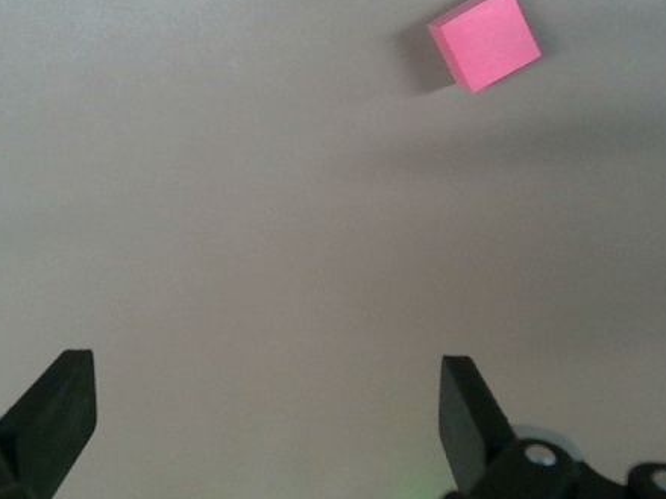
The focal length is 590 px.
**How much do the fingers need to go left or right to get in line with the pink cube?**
14.8 centimeters to the right

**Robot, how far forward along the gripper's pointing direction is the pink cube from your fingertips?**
30.1 centimeters

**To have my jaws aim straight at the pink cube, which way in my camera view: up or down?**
up

